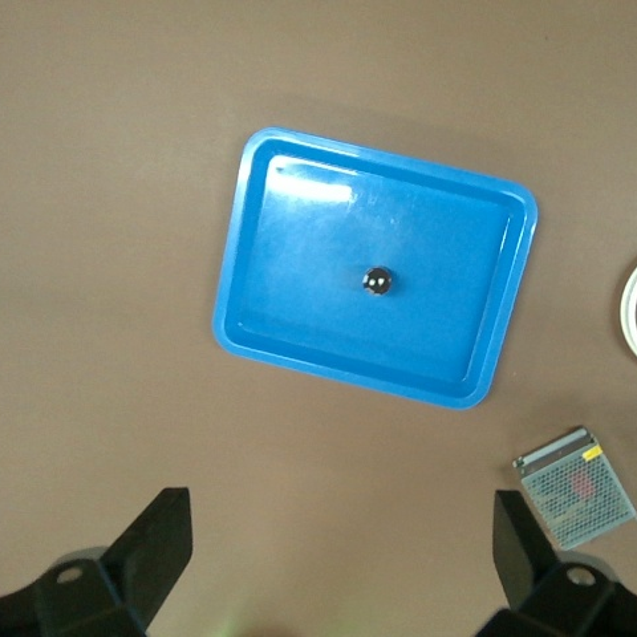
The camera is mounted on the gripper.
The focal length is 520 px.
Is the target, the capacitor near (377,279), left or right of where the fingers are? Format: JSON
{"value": "right"}

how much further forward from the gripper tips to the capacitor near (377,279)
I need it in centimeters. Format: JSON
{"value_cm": 41.1}

